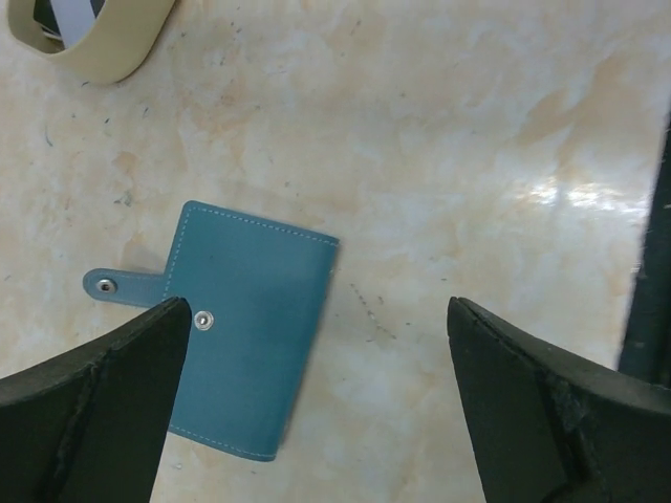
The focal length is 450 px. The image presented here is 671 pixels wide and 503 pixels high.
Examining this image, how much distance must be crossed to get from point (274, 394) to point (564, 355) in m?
0.14

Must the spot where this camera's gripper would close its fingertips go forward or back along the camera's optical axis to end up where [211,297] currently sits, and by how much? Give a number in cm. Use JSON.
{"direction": "forward", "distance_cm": 5.3}

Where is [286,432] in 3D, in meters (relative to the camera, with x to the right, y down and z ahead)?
(-0.023, 0.086, 0.214)

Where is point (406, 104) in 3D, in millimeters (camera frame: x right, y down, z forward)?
(34, -70, 218)

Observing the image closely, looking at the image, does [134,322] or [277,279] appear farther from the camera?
[277,279]

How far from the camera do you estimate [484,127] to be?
203 millimetres

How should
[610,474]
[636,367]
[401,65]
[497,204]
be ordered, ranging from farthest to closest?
[401,65] > [497,204] > [636,367] > [610,474]

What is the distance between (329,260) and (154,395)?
105 mm

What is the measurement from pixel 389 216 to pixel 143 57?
0.20 meters

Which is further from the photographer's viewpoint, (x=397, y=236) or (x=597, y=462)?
(x=397, y=236)

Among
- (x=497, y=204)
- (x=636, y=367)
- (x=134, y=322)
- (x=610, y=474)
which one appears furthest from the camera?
(x=497, y=204)

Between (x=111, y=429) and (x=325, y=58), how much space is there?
207 mm

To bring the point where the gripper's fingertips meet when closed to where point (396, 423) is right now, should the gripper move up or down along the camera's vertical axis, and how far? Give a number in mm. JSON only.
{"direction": "down", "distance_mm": 55}

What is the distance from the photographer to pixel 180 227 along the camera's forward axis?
0.680ft

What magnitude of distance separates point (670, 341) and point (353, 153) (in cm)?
14.9

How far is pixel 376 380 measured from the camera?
20.2 cm

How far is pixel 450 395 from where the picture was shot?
190 millimetres

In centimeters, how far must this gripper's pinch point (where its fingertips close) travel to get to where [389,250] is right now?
7.1

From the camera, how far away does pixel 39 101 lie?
1.071ft

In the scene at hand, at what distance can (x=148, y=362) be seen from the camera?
0.11m

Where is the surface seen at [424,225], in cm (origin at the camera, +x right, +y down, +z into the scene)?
(4.0, -1.2, 20.6)

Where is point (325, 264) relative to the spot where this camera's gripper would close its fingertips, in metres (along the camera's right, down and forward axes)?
(0.002, -0.013, 0.054)

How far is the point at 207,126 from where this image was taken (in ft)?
0.86

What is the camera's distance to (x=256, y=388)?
0.657 ft

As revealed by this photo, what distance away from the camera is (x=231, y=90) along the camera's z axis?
259 millimetres

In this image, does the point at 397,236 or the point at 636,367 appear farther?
the point at 397,236

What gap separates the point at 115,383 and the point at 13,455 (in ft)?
0.10
